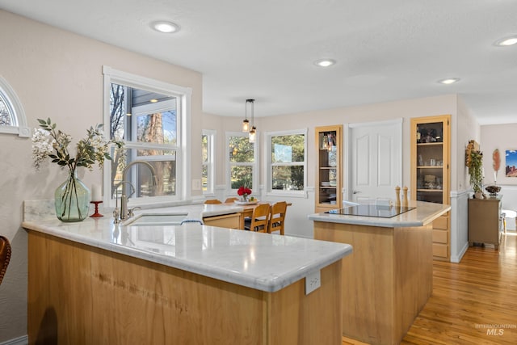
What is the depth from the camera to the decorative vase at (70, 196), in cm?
232.0
